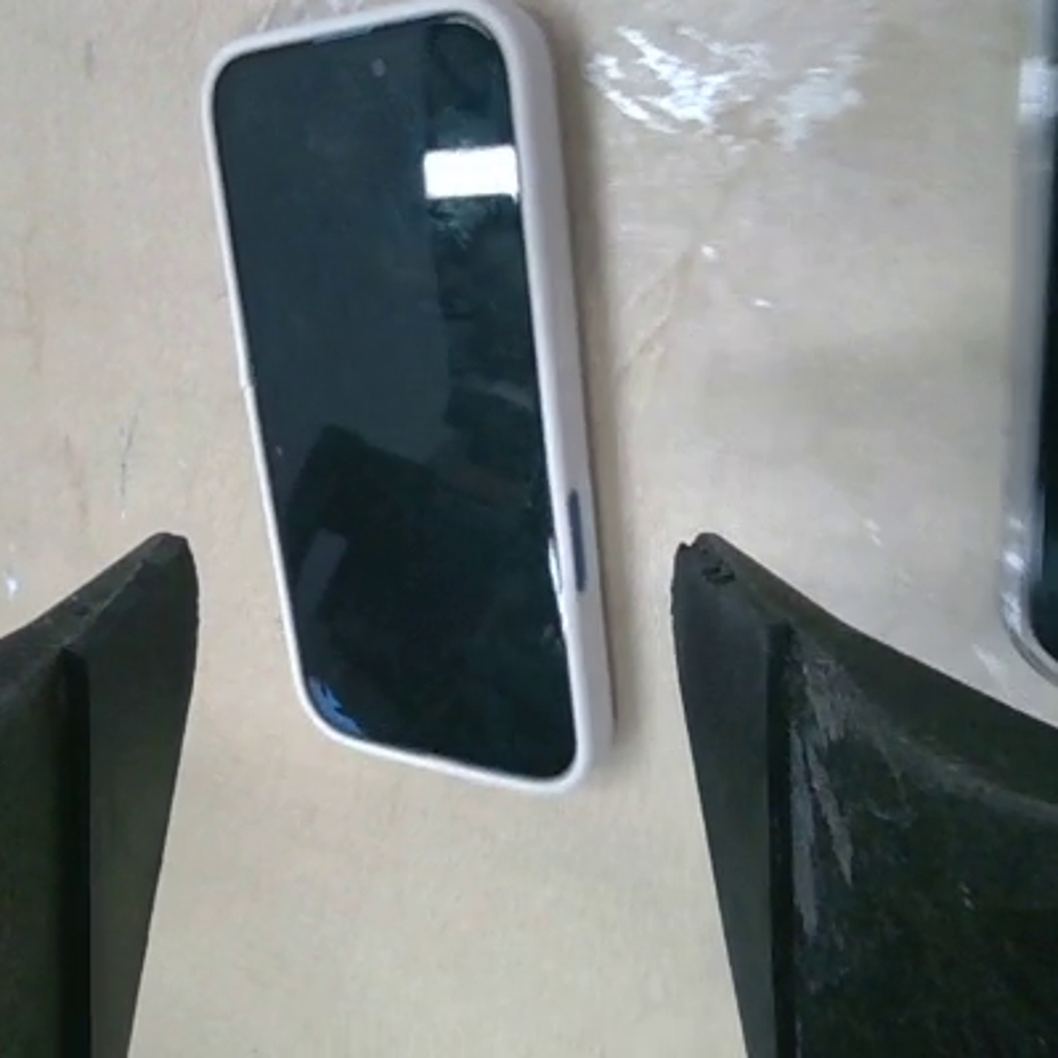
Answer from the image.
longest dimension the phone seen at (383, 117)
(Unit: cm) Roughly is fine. 15 centimetres
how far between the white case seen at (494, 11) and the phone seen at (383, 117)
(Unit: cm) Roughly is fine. 3 centimetres
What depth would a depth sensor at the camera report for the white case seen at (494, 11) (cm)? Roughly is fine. 19 centimetres
